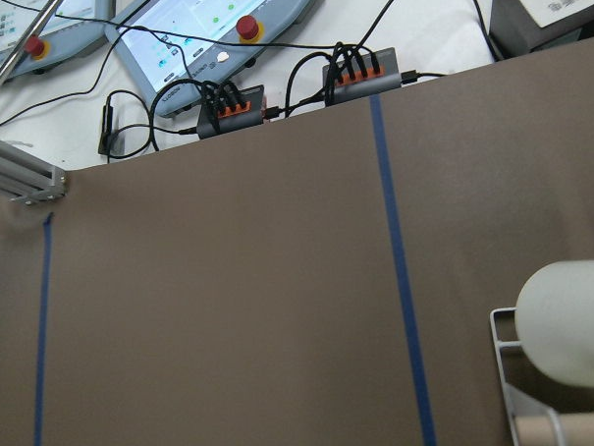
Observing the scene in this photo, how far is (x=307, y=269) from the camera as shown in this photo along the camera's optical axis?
42.5 cm

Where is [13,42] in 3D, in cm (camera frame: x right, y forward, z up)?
(-48.8, 78.1, 31.0)

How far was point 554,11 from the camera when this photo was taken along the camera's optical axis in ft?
1.470

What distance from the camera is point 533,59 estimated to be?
1.336 ft

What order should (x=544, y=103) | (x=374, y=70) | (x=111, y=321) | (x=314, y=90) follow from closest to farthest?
(x=544, y=103) < (x=111, y=321) < (x=374, y=70) < (x=314, y=90)

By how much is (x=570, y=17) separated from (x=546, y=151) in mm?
163

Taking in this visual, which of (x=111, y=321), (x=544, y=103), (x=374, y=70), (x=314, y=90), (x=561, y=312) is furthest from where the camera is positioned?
(x=314, y=90)

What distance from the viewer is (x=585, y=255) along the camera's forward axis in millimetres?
354

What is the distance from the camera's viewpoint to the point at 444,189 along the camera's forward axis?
1.323ft

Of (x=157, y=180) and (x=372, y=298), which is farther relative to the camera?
(x=157, y=180)

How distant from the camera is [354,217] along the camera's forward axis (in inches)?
16.68

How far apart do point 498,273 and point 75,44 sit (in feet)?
2.322

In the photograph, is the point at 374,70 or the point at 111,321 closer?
the point at 111,321

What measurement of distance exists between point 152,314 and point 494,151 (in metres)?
0.364

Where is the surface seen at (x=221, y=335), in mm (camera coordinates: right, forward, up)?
(-73, 436, -108)

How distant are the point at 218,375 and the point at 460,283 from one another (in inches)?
9.25

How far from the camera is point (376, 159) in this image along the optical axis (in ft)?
1.415

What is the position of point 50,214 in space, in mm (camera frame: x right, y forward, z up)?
(-295, 544, 10)

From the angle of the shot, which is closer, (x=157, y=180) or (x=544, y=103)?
(x=544, y=103)

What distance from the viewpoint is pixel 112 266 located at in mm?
498

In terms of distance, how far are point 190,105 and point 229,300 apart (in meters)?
0.317

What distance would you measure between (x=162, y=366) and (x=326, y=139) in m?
0.278

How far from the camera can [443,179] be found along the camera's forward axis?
0.406 m
